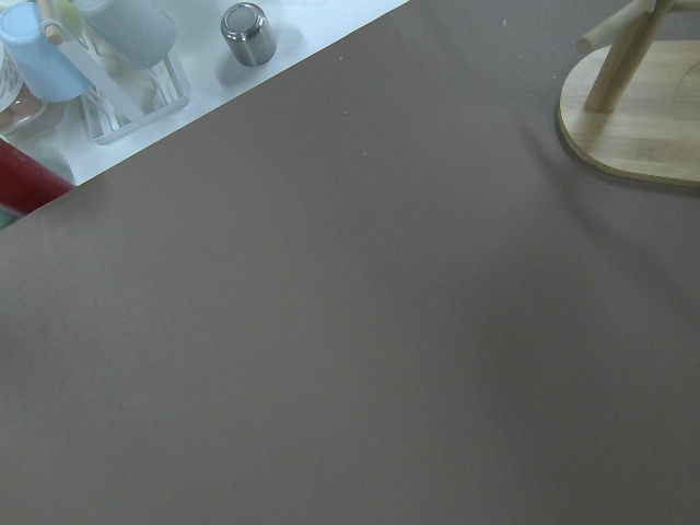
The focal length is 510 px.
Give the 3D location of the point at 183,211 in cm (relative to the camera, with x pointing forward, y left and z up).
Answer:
(49.0, 16.1, 5.2)

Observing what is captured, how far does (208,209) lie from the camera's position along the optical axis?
1.596 ft

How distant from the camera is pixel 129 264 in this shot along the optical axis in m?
0.48

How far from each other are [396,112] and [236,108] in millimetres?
162

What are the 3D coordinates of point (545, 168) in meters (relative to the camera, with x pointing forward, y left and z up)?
(0.443, -0.169, 0.084)

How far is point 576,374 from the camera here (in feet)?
1.29

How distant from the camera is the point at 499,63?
479 mm

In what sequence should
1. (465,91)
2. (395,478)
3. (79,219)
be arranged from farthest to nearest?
(79,219), (465,91), (395,478)

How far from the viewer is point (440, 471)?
0.39 meters

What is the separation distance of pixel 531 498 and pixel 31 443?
42.4 centimetres

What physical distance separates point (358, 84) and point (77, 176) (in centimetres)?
38.5

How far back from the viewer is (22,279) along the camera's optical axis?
499 mm

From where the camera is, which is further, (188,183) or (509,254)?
(188,183)

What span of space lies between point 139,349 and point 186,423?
0.08m

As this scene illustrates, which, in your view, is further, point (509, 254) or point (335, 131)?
point (335, 131)

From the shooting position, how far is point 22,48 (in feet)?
1.69

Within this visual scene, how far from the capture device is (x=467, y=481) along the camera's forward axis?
38.5cm

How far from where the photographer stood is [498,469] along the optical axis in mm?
384

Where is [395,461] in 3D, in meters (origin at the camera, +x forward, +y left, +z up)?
(0.397, -0.035, -0.153)

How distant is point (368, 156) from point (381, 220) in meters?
0.07

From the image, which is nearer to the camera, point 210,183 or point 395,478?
point 395,478

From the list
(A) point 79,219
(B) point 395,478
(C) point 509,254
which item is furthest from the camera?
(A) point 79,219

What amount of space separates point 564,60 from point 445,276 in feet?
0.77
